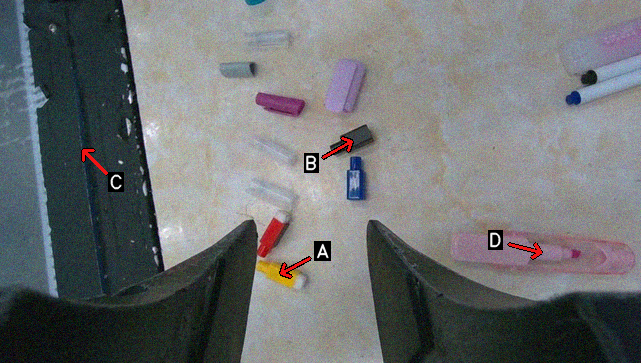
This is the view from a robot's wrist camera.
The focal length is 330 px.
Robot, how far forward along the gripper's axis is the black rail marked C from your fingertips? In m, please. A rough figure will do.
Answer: 0.15
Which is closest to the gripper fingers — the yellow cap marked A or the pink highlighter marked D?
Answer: yellow cap
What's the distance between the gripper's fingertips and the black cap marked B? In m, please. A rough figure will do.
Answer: 0.12
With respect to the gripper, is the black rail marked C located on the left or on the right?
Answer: left
